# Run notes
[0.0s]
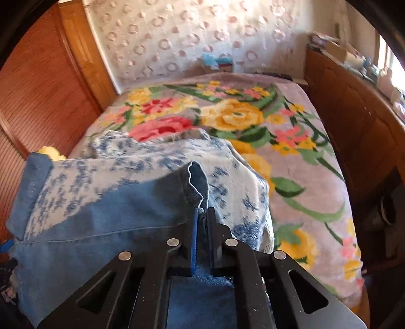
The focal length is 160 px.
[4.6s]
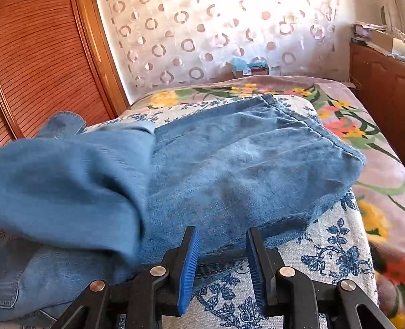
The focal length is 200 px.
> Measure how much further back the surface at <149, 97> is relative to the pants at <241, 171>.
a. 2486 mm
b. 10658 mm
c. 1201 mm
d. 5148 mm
c
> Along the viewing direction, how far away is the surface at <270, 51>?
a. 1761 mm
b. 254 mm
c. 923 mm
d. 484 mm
a
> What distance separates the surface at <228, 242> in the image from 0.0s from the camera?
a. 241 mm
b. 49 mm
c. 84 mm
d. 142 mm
c
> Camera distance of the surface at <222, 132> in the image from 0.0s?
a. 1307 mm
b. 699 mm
b
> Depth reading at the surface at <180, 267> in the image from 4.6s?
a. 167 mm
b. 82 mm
b
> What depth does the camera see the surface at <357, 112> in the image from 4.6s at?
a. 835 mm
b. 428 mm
a
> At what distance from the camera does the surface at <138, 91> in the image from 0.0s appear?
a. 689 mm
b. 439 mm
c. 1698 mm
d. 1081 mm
d
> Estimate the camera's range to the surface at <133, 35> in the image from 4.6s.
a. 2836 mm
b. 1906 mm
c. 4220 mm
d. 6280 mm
b
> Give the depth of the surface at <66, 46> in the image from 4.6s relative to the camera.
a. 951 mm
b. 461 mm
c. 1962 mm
a
